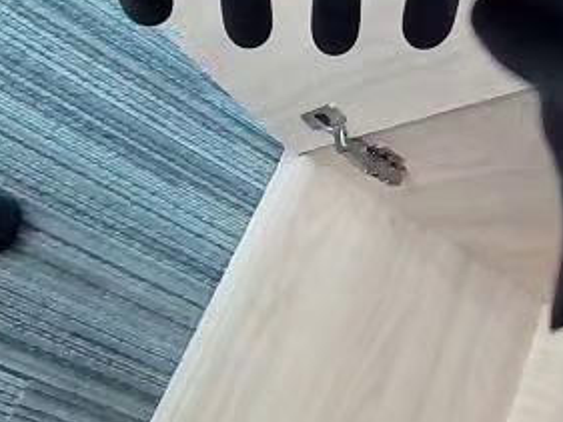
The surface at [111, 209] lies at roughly 62.2 cm from the camera.
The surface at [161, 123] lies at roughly 64.3 cm from the camera.
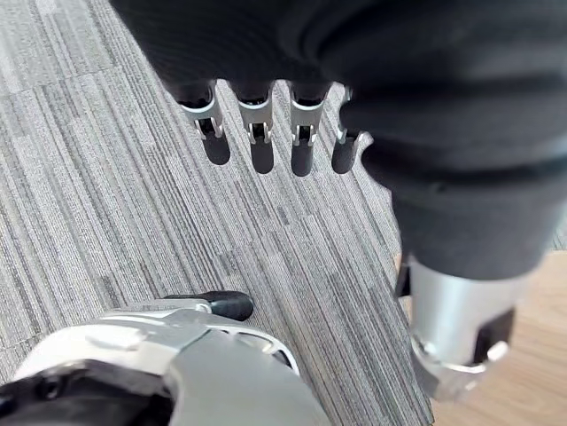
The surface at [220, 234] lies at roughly 60.7 cm from the camera.
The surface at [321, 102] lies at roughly 13.6 cm from the camera.
